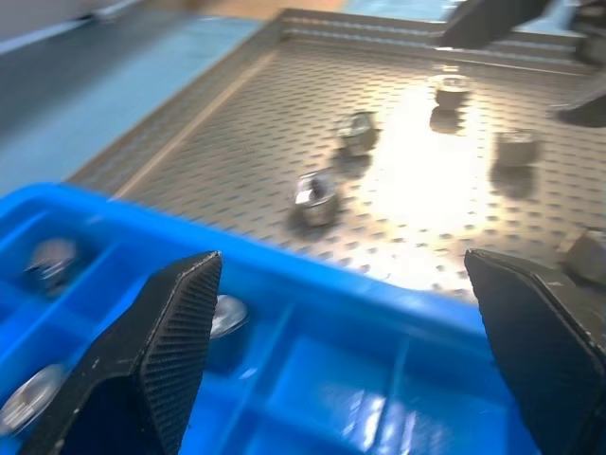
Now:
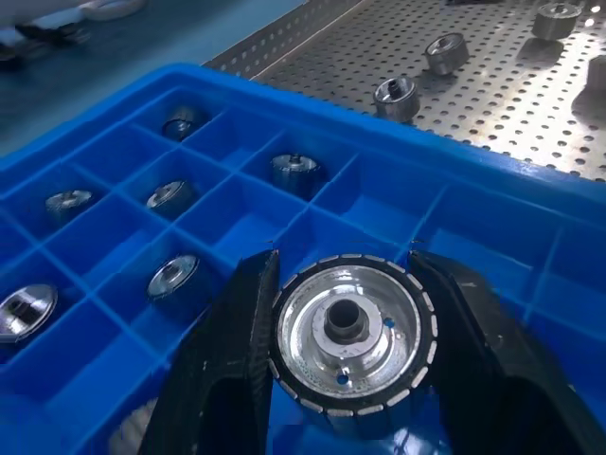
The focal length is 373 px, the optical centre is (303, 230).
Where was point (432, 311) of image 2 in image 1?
on the gripper
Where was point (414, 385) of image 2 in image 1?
out of view
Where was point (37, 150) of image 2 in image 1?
out of view
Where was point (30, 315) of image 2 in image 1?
out of view
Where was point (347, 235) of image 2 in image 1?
[300, 434]
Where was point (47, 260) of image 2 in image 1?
out of view
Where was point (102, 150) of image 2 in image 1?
out of view
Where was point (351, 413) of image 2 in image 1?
out of view
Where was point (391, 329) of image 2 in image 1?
out of view
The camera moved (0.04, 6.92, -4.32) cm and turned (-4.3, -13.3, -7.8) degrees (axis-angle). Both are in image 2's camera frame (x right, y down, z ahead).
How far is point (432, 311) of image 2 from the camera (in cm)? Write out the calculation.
In image 1: it moves with the camera, so can't triangulate
Depth by eye ~ 8.0 cm
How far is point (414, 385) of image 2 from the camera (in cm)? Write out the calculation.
In image 1: out of view, so can't triangulate
Depth by eye ~ 7.2 cm
